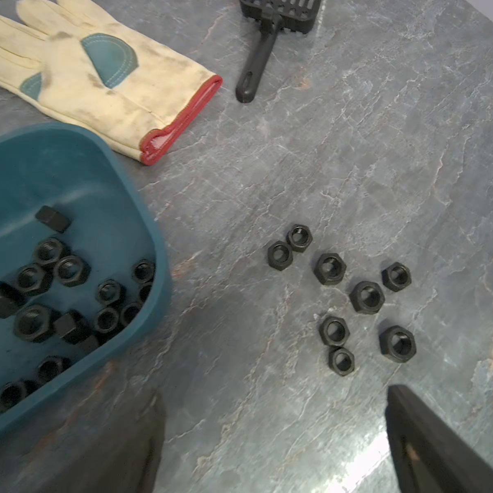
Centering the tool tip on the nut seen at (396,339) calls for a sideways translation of 4.0in right.
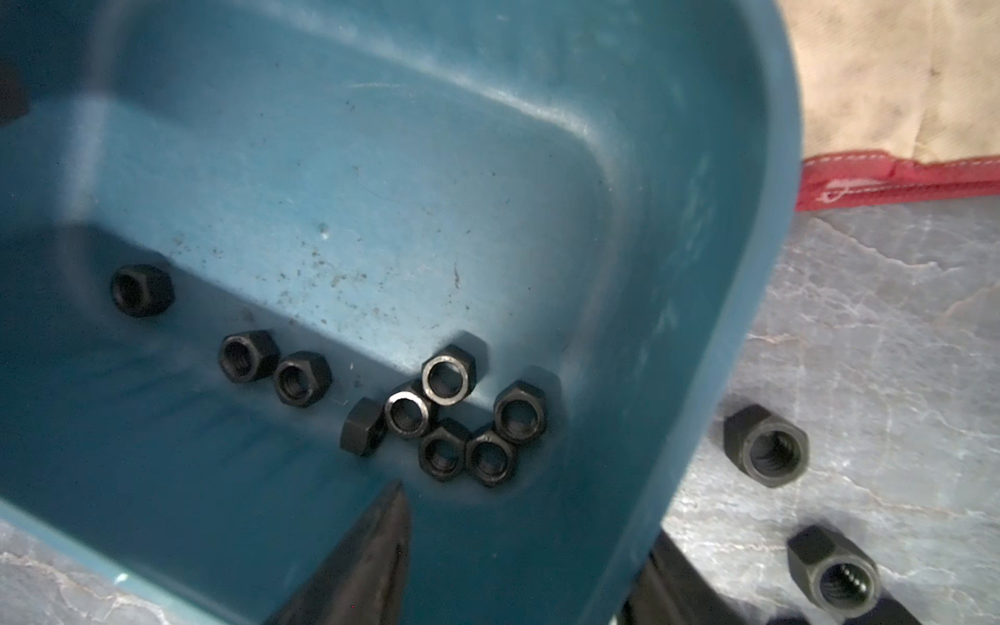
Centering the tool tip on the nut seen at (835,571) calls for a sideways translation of 4.5in right.
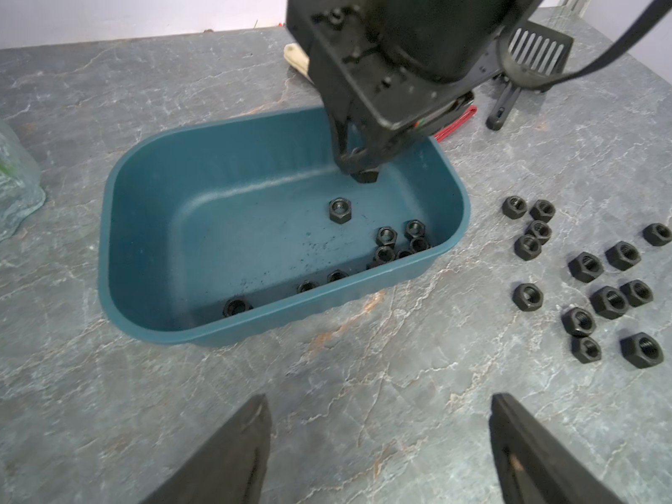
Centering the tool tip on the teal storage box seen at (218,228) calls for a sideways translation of 5.6in left.
